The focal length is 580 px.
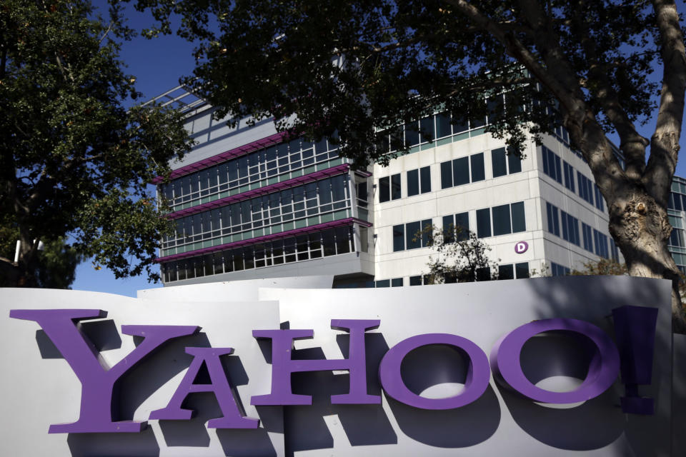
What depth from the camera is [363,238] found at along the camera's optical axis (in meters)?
36.5

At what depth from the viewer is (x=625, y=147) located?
10016mm

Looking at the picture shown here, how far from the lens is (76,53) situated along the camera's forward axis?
1606 centimetres

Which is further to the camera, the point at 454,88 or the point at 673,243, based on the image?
the point at 673,243

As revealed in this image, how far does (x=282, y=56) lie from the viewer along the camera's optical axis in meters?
13.0

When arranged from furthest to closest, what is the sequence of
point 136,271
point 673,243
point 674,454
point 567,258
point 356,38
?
point 673,243 → point 567,258 → point 136,271 → point 356,38 → point 674,454

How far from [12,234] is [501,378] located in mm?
25860

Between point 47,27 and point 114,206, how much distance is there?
506 centimetres

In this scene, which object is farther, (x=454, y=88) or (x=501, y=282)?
(x=454, y=88)

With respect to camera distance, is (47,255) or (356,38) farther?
(47,255)

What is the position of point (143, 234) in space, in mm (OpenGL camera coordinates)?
(-5234, -159, -15320)

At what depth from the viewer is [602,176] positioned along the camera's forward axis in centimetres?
919

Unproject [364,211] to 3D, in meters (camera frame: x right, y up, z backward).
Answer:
(1.36, 1.05, -36.44)

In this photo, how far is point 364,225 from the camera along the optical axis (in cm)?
3594

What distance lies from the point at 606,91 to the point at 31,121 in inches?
537

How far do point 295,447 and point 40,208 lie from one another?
1423 centimetres

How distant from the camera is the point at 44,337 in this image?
702cm

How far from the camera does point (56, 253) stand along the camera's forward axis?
3859 cm

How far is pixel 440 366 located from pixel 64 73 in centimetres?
1354

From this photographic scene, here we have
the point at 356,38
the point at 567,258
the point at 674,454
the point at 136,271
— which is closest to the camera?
the point at 674,454

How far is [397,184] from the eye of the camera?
36.6 metres

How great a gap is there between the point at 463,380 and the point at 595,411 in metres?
1.55

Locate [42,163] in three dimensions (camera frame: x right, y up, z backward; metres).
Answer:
(-8.48, 1.85, -16.50)
